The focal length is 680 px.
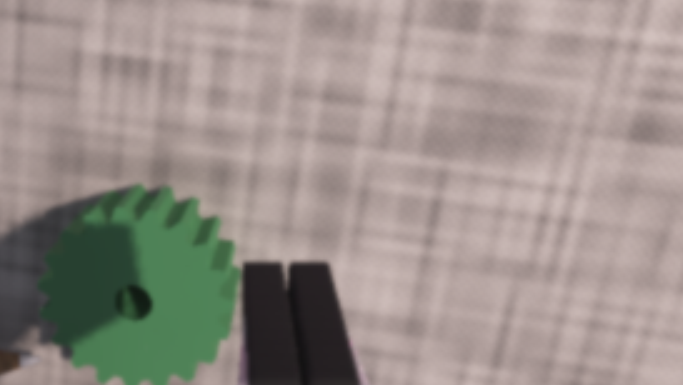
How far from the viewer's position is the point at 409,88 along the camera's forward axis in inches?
7.18

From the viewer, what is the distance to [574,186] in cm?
19.3

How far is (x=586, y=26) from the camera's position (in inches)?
7.13

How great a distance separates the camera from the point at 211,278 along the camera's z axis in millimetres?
171

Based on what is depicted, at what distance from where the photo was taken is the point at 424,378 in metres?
0.207

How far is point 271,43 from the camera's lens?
0.176 metres

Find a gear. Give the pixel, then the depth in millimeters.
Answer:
(151, 263), 168 millimeters
